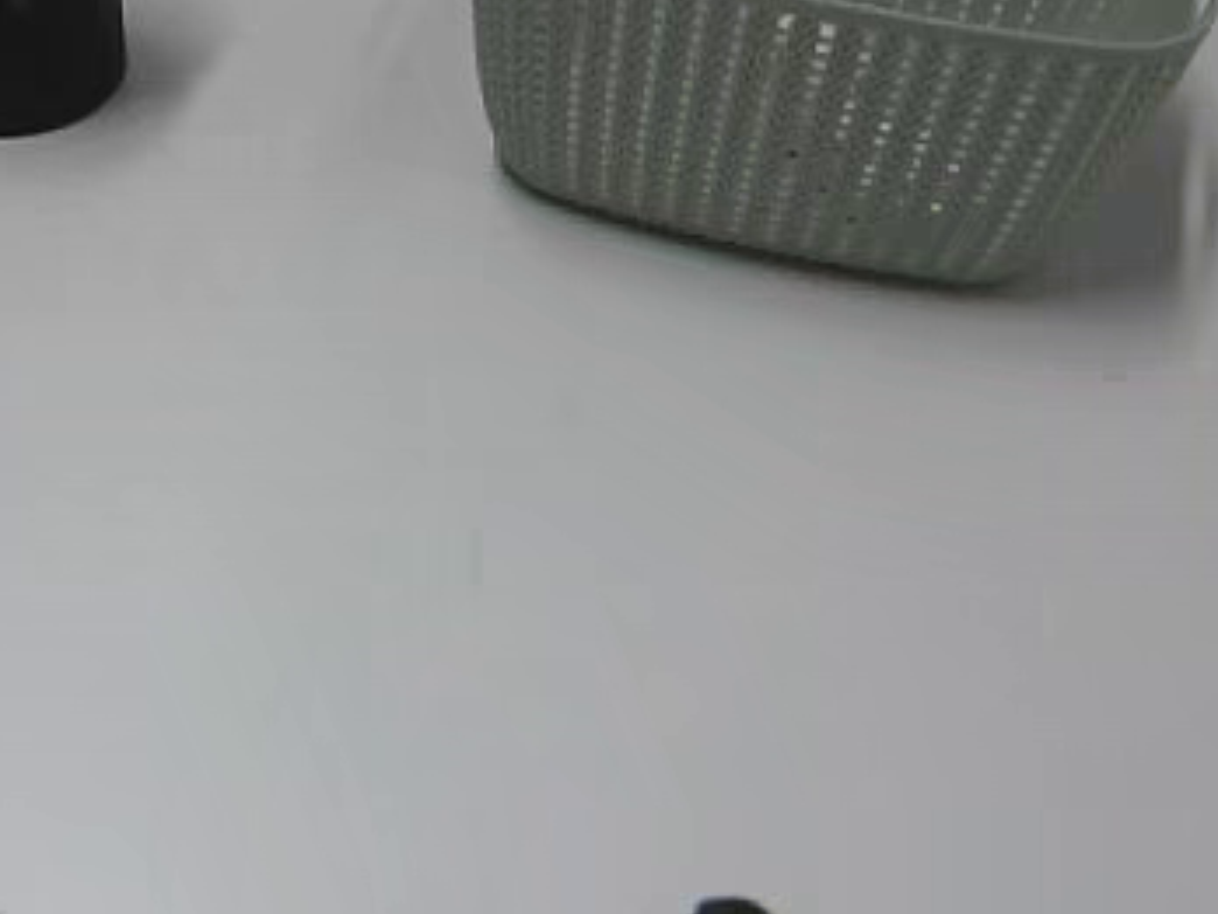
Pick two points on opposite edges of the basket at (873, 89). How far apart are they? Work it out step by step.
Actual size: about 18.6 cm
Edge pixels: (484, 98), (1163, 98)
Apparent size = 1163 - 484 = 679 px
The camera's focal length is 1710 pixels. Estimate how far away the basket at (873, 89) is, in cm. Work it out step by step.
Distance = focal length * actual size / apparent size = 1710 * 18.6 / 679 = 46.8 cm
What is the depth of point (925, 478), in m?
0.471
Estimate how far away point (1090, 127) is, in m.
0.461
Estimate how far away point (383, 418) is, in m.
0.478
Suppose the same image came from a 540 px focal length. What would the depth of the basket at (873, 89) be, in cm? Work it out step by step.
Distance = focal length * actual size / apparent size = 540 * 18.6 / 679 = 14.8 cm
